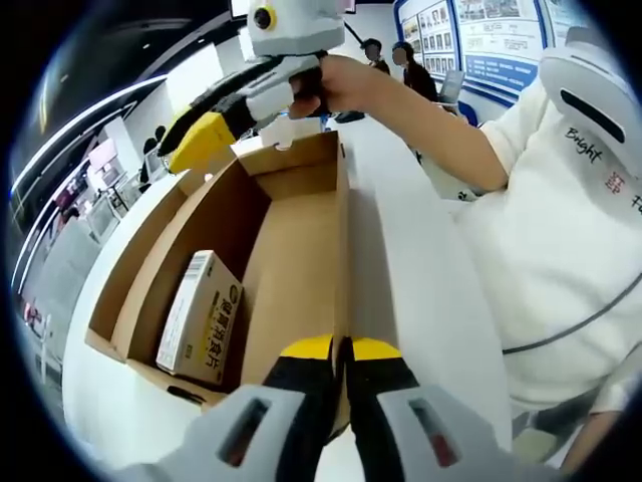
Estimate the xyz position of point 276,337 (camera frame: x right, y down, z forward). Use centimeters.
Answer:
(-5.4, 8.6, 17.5)

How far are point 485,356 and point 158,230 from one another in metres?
0.454

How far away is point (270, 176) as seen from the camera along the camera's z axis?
29.1 centimetres

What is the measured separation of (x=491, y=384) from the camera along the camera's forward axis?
0.108 m

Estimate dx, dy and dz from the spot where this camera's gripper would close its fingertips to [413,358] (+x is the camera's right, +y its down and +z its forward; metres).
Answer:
(0.066, 0.043, 0.021)

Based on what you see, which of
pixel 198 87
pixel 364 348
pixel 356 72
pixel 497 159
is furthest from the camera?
pixel 198 87

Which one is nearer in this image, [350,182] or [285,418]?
[285,418]

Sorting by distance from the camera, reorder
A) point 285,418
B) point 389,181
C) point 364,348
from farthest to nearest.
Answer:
point 389,181 > point 364,348 > point 285,418

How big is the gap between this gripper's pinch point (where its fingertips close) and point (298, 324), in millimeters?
69

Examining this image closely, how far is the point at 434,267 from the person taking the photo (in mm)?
199

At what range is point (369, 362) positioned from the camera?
0.258 feet

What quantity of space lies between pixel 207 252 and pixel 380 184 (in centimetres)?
25.7

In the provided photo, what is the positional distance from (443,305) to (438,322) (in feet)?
0.059

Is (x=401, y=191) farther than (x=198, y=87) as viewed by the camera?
No

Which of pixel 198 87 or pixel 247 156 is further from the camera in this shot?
pixel 198 87

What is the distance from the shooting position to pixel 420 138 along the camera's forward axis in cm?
21.6

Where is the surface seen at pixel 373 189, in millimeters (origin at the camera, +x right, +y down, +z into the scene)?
(58, -81, 306)

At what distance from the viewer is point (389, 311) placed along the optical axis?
0.586 feet

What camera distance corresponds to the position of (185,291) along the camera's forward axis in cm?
14.3

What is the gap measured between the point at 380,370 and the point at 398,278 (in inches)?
5.36

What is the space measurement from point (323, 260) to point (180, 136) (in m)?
0.189

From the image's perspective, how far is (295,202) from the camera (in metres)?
0.308

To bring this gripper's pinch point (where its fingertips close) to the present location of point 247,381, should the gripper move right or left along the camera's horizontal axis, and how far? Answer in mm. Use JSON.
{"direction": "left", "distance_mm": 76}

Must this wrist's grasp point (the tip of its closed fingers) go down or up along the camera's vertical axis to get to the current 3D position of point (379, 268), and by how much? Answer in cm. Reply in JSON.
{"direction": "up", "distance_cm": 2.5}

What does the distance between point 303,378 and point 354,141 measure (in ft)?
1.604

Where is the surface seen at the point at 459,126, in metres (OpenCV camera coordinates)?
(0.158, -0.149, 0.204)

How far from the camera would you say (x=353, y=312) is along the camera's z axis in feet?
0.604
